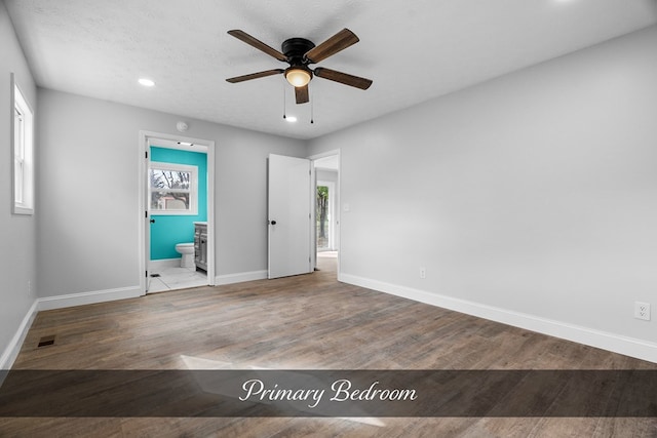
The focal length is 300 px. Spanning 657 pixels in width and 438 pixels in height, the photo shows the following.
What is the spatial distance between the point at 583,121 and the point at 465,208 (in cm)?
125

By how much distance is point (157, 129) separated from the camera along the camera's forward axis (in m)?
4.03

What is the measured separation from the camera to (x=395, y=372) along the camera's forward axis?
6.72 feet

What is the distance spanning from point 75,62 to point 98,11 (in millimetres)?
1000

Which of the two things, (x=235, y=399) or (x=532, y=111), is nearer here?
(x=235, y=399)

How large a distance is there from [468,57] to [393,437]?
9.81 ft

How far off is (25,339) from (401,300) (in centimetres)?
380

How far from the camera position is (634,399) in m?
1.77

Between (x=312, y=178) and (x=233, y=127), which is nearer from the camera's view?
(x=233, y=127)

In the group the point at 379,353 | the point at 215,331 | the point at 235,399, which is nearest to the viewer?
the point at 235,399

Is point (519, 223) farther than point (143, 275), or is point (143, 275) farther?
point (143, 275)

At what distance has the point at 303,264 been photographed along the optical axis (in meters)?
5.50

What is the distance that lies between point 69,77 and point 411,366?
425 centimetres

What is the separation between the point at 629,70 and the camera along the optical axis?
2.34m

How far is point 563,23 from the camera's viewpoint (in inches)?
86.5

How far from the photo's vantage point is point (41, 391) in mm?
1823

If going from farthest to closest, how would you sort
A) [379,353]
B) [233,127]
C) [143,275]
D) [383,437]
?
[233,127], [143,275], [379,353], [383,437]

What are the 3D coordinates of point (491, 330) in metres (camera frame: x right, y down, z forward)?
(1.55, 1.07, 2.81)

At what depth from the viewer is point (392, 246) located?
4109mm

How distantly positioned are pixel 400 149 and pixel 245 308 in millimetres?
2848

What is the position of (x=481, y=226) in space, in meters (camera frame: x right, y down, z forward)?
(1.66, 0.08, 3.20)

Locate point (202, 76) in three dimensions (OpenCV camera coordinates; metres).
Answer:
(-1.29, -1.47, 3.04)

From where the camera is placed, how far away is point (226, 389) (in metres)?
1.86
